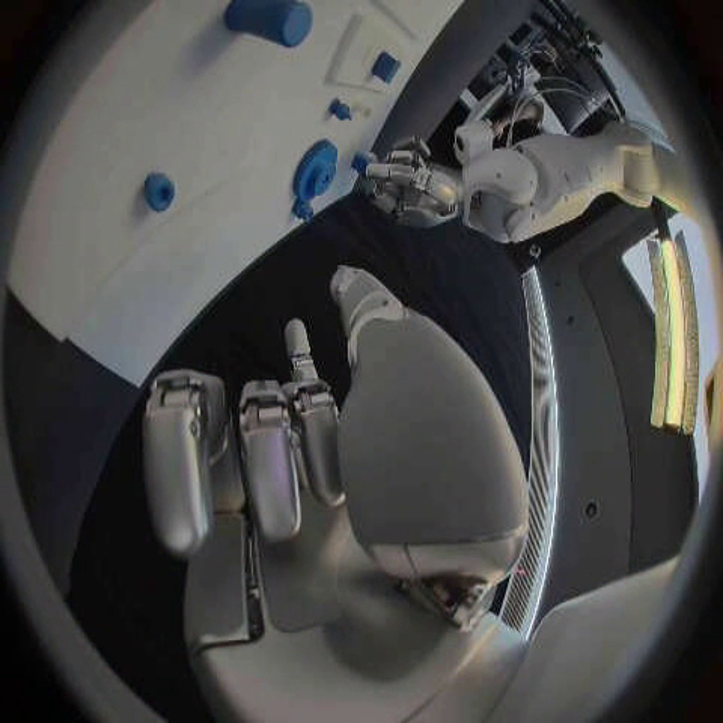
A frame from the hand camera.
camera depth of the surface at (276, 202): 17 centimeters.
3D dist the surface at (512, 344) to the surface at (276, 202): 166 centimeters.
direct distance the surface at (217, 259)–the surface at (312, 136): 13 centimeters.
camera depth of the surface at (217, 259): 15 centimeters.
